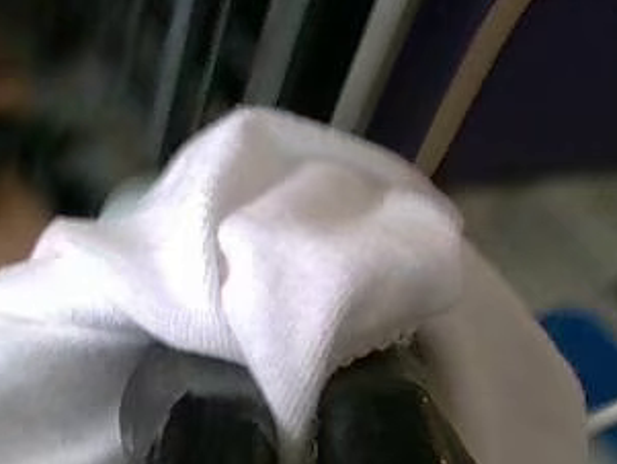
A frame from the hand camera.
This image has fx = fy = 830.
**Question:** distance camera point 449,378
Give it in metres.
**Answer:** Around 0.09 metres.

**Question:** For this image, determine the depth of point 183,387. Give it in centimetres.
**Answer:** Depth: 8 centimetres.

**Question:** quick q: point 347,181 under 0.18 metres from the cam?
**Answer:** yes

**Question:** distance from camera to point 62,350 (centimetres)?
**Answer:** 10 centimetres.

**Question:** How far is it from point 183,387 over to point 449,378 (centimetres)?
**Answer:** They're about 3 centimetres apart.

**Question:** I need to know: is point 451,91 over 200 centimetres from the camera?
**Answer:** no

